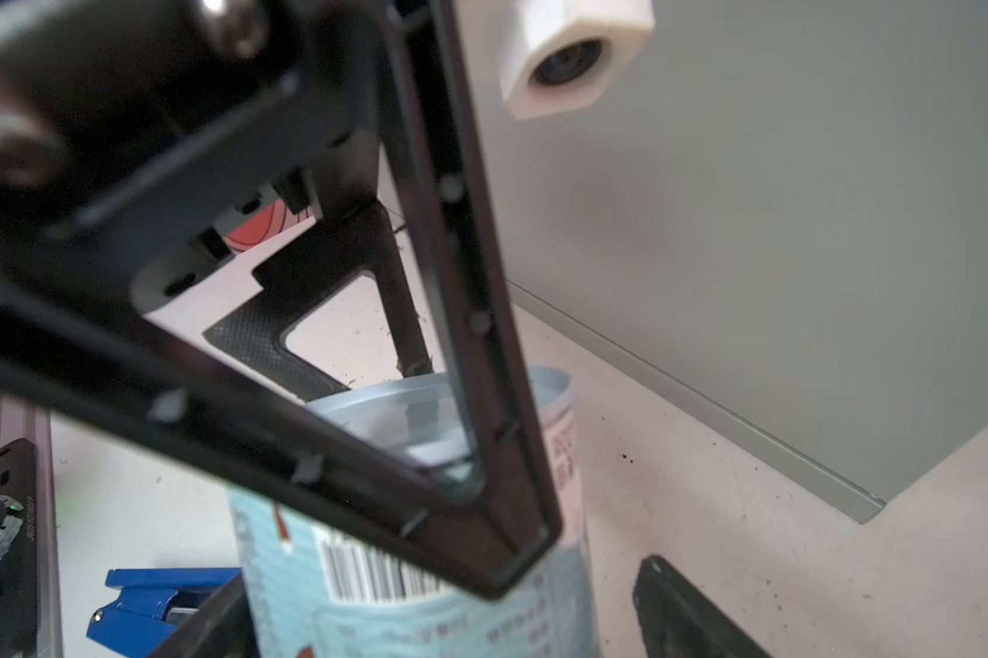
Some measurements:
Which way is the plain-lidded can, left or right of the gripper jaws? Left
